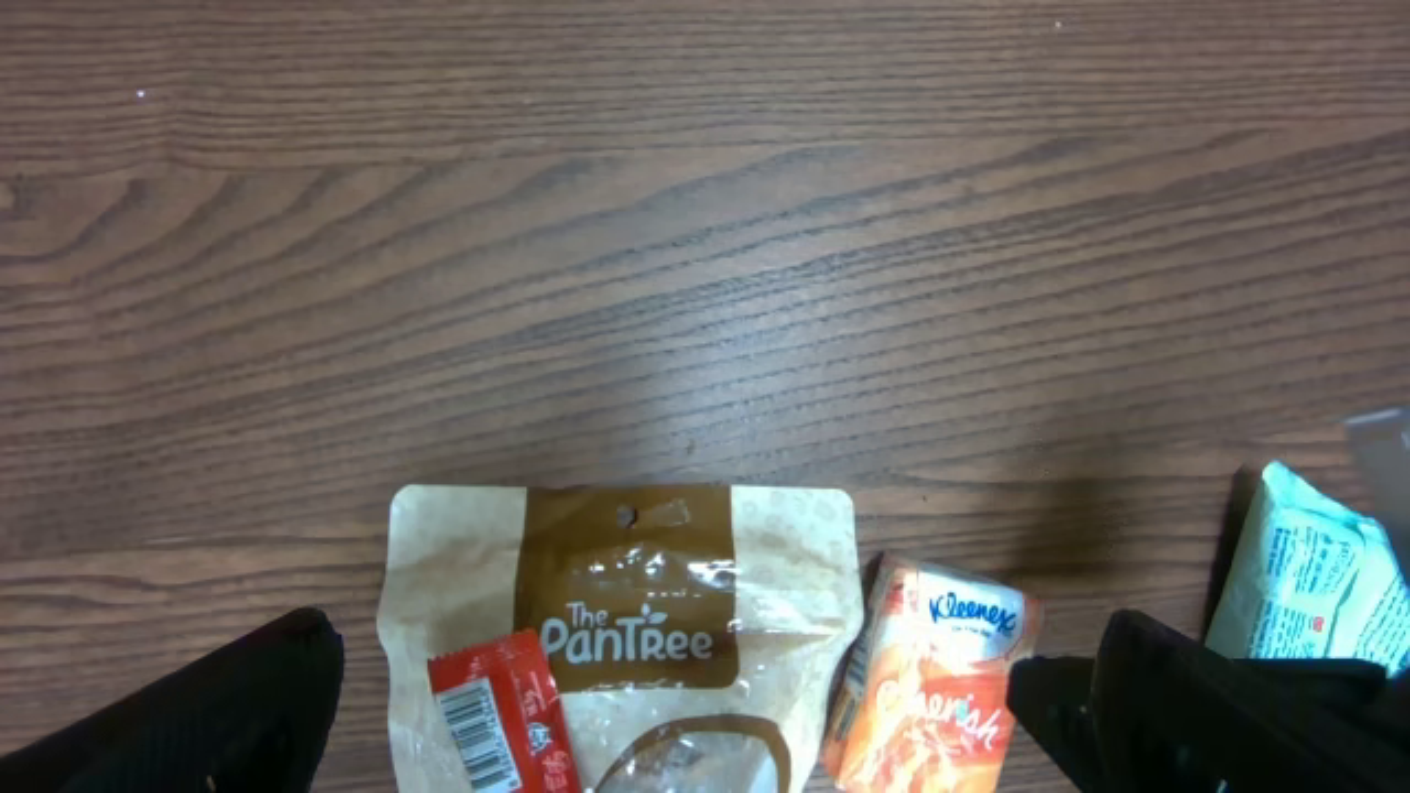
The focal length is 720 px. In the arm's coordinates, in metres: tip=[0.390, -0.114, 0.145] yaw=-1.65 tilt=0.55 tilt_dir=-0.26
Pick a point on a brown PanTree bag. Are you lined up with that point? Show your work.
Brown PanTree bag: pixel (624, 606)
Spot straight below the gripper: (658, 536)
Offset right in the image ≈ -0.010 m
Offset up in the image ≈ -0.021 m
Image right, in the arm's axes = (cos(yaw), sin(yaw)) = (cos(-1.65), sin(-1.65)) = (-0.079, -0.997)
Image up, in the arm's axes = (-sin(yaw), cos(yaw)) = (0.997, -0.079)
Move = offset right × image right + offset up × image up = -0.010 × (-0.079, -0.997) + (-0.021) × (0.997, -0.079) = (-0.020, 0.012) m
Target = tip + move = (0.390, -0.114) + (-0.020, 0.012) = (0.370, -0.102) m
Length of the move = √((-0.020)² + 0.012²) = 0.023 m
Lined up (within 0.02 m)? 0.023 ≥ 0.02, so no
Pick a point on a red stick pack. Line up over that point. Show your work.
Red stick pack: pixel (505, 710)
Spot straight below the gripper: (658, 536)
Offset right in the image ≈ -0.043 m
Offset up in the image ≈ -0.048 m
Image right, in the arm's axes = (cos(yaw), sin(yaw)) = (cos(-1.65), sin(-1.65)) = (-0.079, -0.997)
Image up, in the arm's axes = (-sin(yaw), cos(yaw)) = (0.997, -0.079)
Move = offset right × image right + offset up × image up = -0.043 × (-0.079, -0.997) + (-0.048) × (0.997, -0.079) = (-0.044, 0.047) m
Target = tip + move = (0.390, -0.114) + (-0.044, 0.047) = (0.346, -0.067) m
Length of the move = √((-0.044)² + 0.047²) = 0.064 m
Already lined up (within 0.02 m)? 0.064 ≥ 0.02, so no
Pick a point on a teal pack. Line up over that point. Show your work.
Teal pack: pixel (1322, 584)
Spot straight below the gripper: (658, 536)
Offset right in the image ≈ 0.227 m
Offset up in the image ≈ -0.016 m
Image right, in the arm's axes = (cos(yaw), sin(yaw)) = (cos(-1.65), sin(-1.65)) = (-0.079, -0.997)
Image up, in the arm's axes = (-sin(yaw), cos(yaw)) = (0.997, -0.079)
Move = offset right × image right + offset up × image up = 0.227 × (-0.079, -0.997) + (-0.016) × (0.997, -0.079) = (-0.034, -0.225) m
Target = tip + move = (0.390, -0.114) + (-0.034, -0.225) = (0.356, -0.339) m
Length of the move = √((-0.034)² + (-0.225)²) = 0.228 m
Already lined up (within 0.02 m)? 0.228 ≥ 0.02, so no
